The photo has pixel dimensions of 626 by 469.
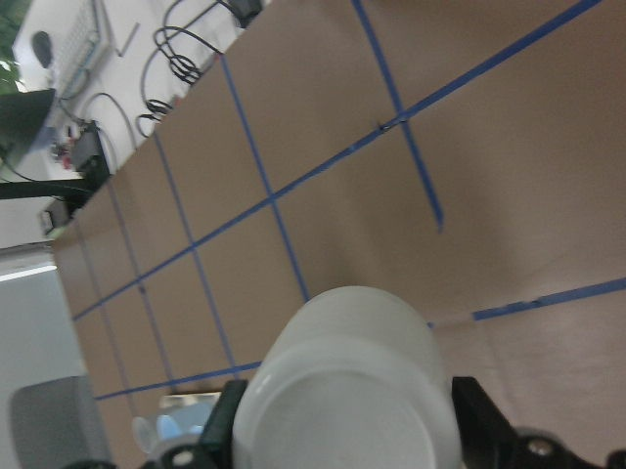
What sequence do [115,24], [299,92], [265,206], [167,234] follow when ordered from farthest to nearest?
[115,24], [167,234], [265,206], [299,92]

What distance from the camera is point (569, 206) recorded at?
0.418 m

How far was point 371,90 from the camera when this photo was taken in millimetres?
503

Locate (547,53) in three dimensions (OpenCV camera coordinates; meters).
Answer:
(0.208, -0.163, 0.407)

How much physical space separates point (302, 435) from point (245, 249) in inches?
20.40

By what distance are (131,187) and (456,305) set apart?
550 millimetres

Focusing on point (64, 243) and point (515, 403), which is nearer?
point (515, 403)

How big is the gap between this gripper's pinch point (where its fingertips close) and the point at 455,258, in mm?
352

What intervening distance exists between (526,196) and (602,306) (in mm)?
120

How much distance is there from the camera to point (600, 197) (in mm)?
403

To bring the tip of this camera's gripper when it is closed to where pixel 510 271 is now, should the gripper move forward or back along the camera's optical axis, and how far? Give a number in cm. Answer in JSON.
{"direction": "forward", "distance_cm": 29.5}

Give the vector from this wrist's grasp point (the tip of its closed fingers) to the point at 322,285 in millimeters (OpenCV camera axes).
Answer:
(-3, 7, 416)

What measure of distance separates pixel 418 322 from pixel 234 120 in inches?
19.97

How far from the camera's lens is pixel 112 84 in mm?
907

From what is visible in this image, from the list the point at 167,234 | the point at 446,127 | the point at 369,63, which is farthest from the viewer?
the point at 167,234

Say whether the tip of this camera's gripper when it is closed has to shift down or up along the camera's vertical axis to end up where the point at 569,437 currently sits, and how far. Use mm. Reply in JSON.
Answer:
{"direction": "down", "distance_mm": 143}

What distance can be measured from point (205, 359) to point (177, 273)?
0.465ft

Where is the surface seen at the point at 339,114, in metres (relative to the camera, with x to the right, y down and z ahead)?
(0.029, -0.139, 0.528)

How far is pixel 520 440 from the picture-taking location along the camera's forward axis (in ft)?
0.361

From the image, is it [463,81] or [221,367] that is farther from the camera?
[221,367]

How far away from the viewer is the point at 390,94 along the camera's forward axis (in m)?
0.491

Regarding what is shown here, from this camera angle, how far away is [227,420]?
0.125 metres

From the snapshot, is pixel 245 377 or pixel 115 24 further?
pixel 115 24

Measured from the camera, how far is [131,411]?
84.1 centimetres

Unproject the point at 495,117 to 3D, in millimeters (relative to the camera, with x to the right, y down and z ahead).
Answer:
(174, -113, 439)

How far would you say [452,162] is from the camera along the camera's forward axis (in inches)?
18.42

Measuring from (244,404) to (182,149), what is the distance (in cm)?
60.0
